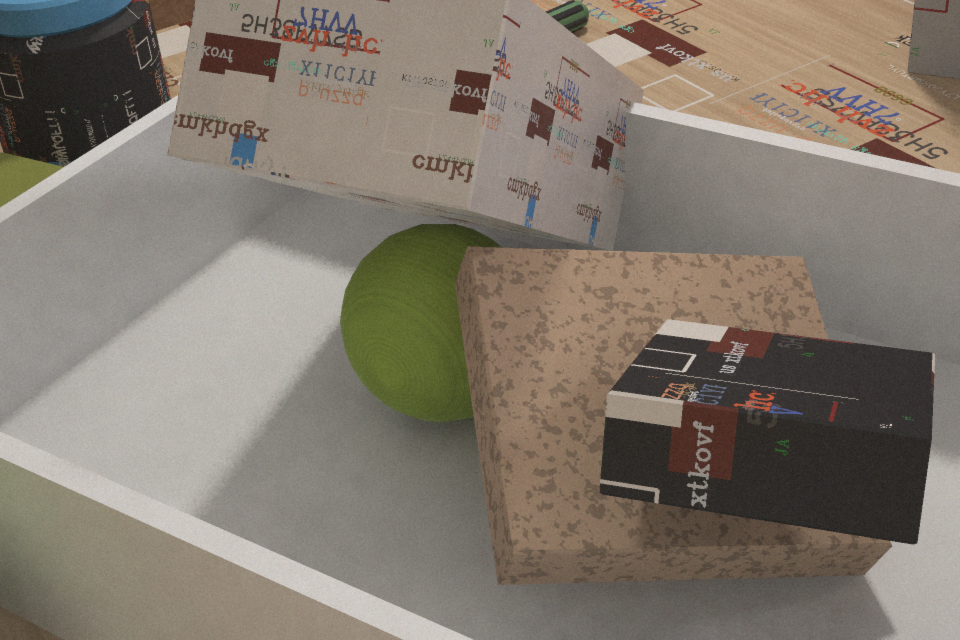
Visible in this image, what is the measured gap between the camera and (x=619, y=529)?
41.7 centimetres

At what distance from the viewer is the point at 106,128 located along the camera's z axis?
642 mm

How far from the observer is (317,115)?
0.425 meters

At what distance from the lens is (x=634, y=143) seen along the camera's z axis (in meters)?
0.556

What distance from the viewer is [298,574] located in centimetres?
36.9

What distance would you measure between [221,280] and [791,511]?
31.8cm

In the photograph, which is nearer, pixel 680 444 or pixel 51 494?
pixel 680 444

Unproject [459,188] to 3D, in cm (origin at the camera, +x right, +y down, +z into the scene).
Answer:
(-0.6, -3.6, 41.0)

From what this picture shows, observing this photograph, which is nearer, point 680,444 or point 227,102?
point 680,444

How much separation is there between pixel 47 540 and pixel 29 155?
0.884 feet

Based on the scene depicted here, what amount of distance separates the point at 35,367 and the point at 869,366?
1.024ft

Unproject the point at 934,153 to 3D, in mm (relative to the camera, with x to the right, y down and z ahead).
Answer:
(201, -74, 654)

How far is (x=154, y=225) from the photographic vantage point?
0.587 m

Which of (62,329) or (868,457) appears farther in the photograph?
(62,329)

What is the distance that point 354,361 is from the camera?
0.506 m

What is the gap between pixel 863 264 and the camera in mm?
529

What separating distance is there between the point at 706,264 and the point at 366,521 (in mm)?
140

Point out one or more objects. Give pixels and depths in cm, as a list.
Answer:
- box [774,429]: 35.4 cm
